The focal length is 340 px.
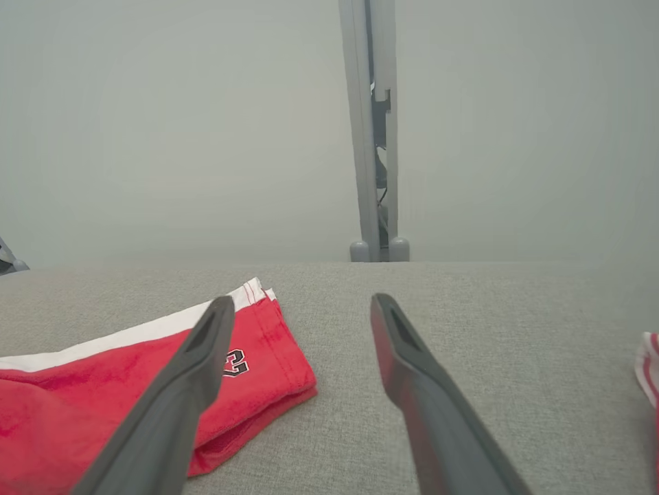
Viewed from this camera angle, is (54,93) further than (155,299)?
Yes

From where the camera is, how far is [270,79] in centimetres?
54.7

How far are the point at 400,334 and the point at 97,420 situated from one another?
22.5 centimetres

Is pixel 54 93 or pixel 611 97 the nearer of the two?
pixel 611 97

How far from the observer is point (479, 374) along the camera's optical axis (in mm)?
238

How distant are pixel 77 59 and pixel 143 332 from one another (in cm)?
54.9

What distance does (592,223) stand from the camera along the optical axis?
0.573 m

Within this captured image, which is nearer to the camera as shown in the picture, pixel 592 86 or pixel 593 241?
pixel 592 86

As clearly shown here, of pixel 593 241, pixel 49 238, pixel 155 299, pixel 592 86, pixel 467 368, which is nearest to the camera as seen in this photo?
pixel 467 368

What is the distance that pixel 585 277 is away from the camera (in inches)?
12.43

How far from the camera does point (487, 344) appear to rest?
0.260 meters

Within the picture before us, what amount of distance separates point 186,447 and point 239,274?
33.7cm

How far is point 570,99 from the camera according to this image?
497mm

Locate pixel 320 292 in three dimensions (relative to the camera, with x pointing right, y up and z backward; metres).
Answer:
(-0.009, -0.047, -0.346)

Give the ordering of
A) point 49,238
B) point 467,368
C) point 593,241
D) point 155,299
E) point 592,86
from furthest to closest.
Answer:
point 49,238 → point 593,241 → point 592,86 → point 155,299 → point 467,368

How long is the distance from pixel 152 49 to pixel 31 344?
481 millimetres

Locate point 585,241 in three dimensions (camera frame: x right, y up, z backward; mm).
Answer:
(422, 8, -591)

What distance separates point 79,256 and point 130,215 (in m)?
0.215

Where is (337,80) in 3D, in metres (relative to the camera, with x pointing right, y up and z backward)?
(0.010, 0.254, -0.538)

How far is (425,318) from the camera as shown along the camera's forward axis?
0.959ft

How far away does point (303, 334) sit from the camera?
0.961 ft

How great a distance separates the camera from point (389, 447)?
0.655ft
